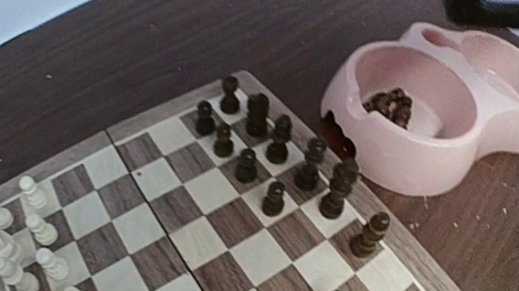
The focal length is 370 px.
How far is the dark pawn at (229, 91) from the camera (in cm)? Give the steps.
True span ≈ 3.3 cm
Opposite edges: (229, 76), (229, 114)
Apparent span = 114 - 76 = 38 px
Distance = focal length · true span / apparent span = 370 · 3.3 / 38 = 32.1 cm
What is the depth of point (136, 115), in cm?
35.6
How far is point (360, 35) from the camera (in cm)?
43.8
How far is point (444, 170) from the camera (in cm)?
26.1
